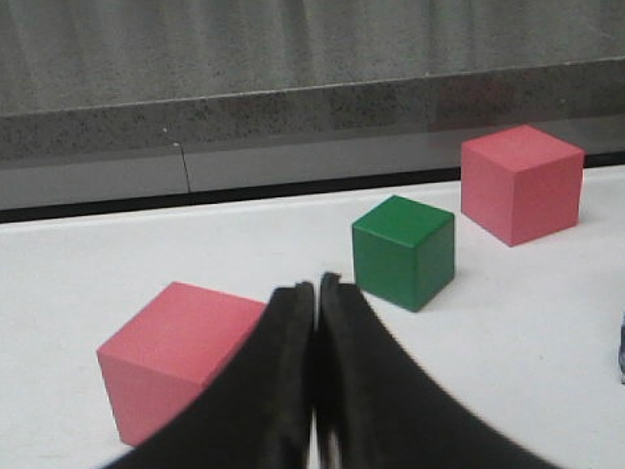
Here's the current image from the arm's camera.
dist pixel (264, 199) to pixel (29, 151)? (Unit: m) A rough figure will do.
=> 0.20m
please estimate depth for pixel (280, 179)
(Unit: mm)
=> 562mm
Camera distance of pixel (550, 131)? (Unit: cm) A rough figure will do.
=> 53cm
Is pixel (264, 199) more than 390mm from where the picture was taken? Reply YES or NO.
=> YES
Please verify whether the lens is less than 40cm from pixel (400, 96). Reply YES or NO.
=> NO
